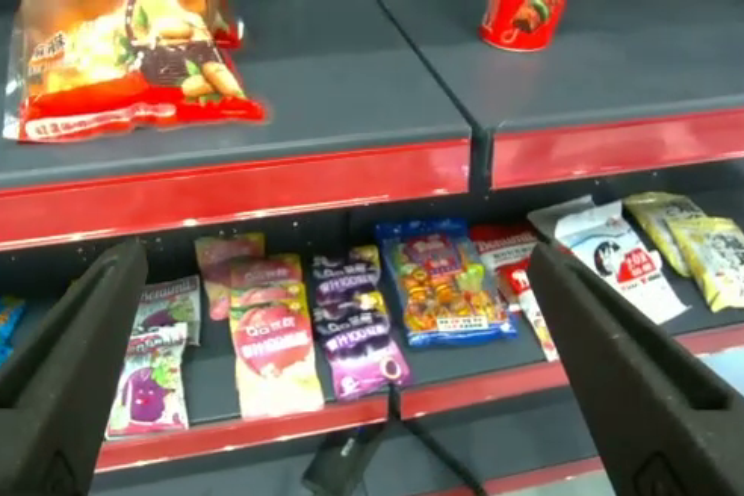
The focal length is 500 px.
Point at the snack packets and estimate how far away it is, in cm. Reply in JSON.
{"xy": [319, 327], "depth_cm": 73.7}
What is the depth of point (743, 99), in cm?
39.3
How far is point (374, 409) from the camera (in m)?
0.689
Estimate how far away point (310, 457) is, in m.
1.005
